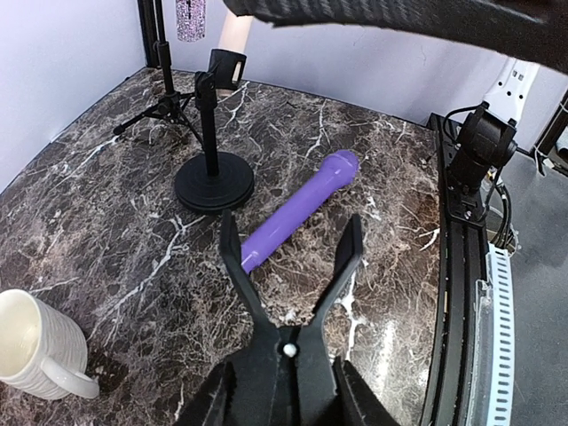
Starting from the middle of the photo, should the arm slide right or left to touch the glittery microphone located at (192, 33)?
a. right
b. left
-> b
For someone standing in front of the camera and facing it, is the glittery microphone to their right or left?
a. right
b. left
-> a
